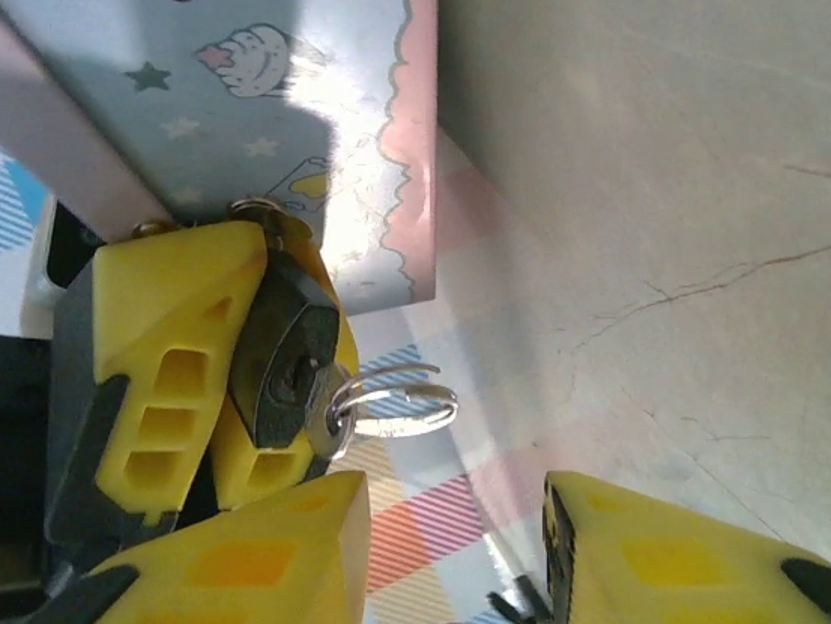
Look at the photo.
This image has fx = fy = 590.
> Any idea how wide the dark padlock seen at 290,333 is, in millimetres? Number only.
17
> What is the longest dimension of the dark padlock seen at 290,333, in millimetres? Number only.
35
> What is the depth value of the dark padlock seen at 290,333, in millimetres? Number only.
112
